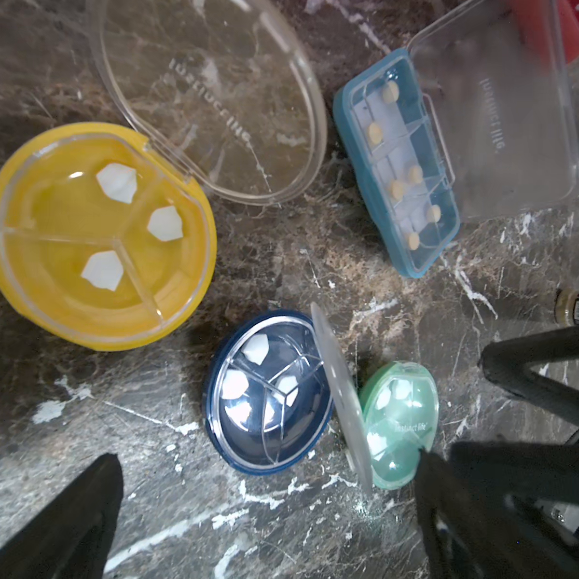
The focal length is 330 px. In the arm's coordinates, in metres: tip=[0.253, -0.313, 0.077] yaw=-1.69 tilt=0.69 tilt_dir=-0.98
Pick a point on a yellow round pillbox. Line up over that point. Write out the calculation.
Yellow round pillbox: at (99, 236)
Spot straight below the gripper: (204, 414)
Offset right in the picture ~ -0.037 m
Offset up in the picture ~ 0.069 m
Picture right, in the arm's axes = (cos(yaw), sin(yaw)) = (cos(-1.69), sin(-1.69)) = (-0.119, -0.993)
Picture up, in the arm's axes = (-sin(yaw), cos(yaw)) = (0.993, -0.119)
Move = offset right * picture right + offset up * picture up = -0.037 * (-0.119, -0.993) + 0.069 * (0.993, -0.119) = (0.073, 0.029) m
New position = tip + move = (0.253, -0.313) + (0.073, 0.029) = (0.326, -0.284) m
Length of the move = sqrt(0.073**2 + 0.029**2) = 0.079 m
Lined up before moving (within 0.02 m)? 0.079 >= 0.02, so no
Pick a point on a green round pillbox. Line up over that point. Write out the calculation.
Green round pillbox: at (398, 420)
Spot straight below the gripper: (204, 414)
Offset right in the picture ~ 0.135 m
Offset up in the picture ~ -0.034 m
Picture right, in the arm's axes = (cos(yaw), sin(yaw)) = (cos(-1.69), sin(-1.69)) = (-0.119, -0.993)
Picture up, in the arm's axes = (-sin(yaw), cos(yaw)) = (0.993, -0.119)
Move = offset right * picture right + offset up * picture up = 0.135 * (-0.119, -0.993) + (-0.034) * (0.993, -0.119) = (-0.050, -0.130) m
New position = tip + move = (0.253, -0.313) + (-0.050, -0.130) = (0.203, -0.443) m
Length of the move = sqrt((-0.050)**2 + (-0.130)**2) = 0.139 m
Lined up before moving (within 0.02 m)? 0.139 >= 0.02, so no
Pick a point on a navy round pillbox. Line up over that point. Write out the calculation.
Navy round pillbox: at (265, 391)
Spot straight below the gripper: (204, 414)
Offset right in the picture ~ 0.035 m
Offset up in the picture ~ 0.000 m
Picture right, in the arm's axes = (cos(yaw), sin(yaw)) = (cos(-1.69), sin(-1.69)) = (-0.119, -0.993)
Picture up, in the arm's axes = (-sin(yaw), cos(yaw)) = (0.993, -0.119)
Move = offset right * picture right + offset up * picture up = 0.035 * (-0.119, -0.993) + 0.000 * (0.993, -0.119) = (-0.004, -0.035) m
New position = tip + move = (0.253, -0.313) + (-0.004, -0.035) = (0.249, -0.348) m
Length of the move = sqrt((-0.004)**2 + (-0.035)**2) = 0.035 m
Lined up before moving (within 0.02 m)? 0.035 >= 0.02, so no
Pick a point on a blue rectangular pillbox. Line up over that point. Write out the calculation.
Blue rectangular pillbox: at (396, 176)
Spot straight below the gripper: (204, 414)
Offset right in the picture ~ 0.128 m
Offset up in the picture ~ 0.113 m
Picture right, in the arm's axes = (cos(yaw), sin(yaw)) = (cos(-1.69), sin(-1.69)) = (-0.119, -0.993)
Picture up, in the arm's axes = (-sin(yaw), cos(yaw)) = (0.993, -0.119)
Move = offset right * picture right + offset up * picture up = 0.128 * (-0.119, -0.993) + 0.113 * (0.993, -0.119) = (0.097, -0.141) m
New position = tip + move = (0.253, -0.313) + (0.097, -0.141) = (0.350, -0.454) m
Length of the move = sqrt(0.097**2 + (-0.141)**2) = 0.171 m
Lined up before moving (within 0.02 m)? 0.171 >= 0.02, so no
